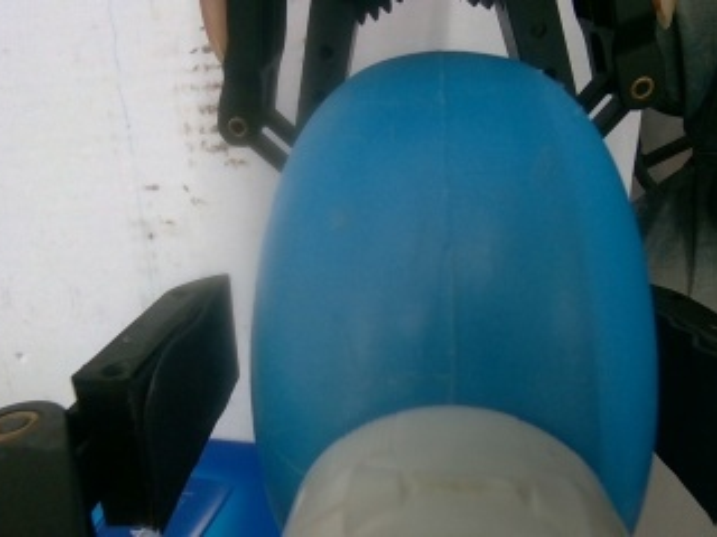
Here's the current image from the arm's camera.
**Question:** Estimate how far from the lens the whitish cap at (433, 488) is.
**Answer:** 5.0 cm.

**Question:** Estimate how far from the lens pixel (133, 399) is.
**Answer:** 7.0 cm.

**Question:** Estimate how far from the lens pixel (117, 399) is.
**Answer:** 6.9 cm.

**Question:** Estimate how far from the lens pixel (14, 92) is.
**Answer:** 30.8 cm.

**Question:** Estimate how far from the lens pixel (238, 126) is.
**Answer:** 12.1 cm.

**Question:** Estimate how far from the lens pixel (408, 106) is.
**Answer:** 7.0 cm.

